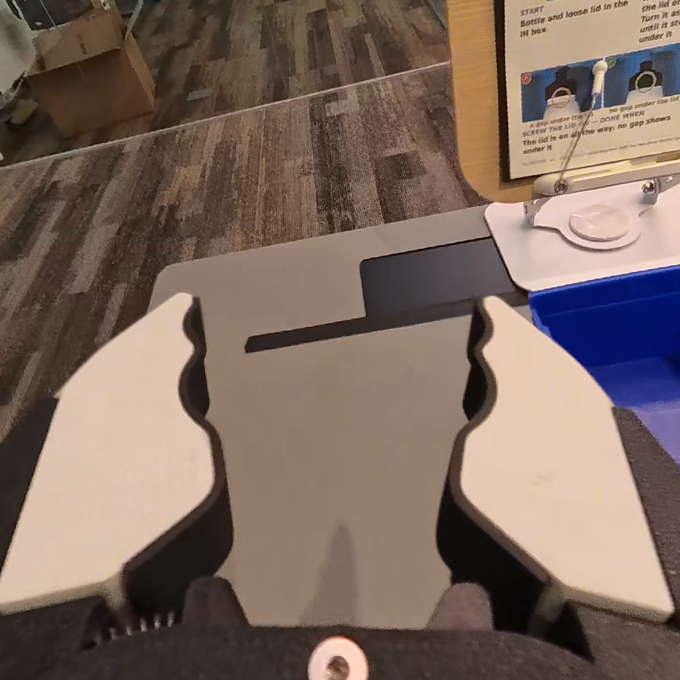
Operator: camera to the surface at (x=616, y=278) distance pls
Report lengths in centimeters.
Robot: Approximately 37.7 cm.
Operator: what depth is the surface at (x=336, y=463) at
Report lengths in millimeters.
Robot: I'd say 436 mm.
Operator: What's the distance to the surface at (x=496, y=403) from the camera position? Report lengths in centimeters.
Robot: That's 9.0 cm.
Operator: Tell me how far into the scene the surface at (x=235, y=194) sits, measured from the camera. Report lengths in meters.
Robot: About 2.152 m from the camera.
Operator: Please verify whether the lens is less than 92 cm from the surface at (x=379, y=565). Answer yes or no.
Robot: yes
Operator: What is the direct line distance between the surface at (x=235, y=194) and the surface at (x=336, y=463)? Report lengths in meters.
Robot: 1.928 m
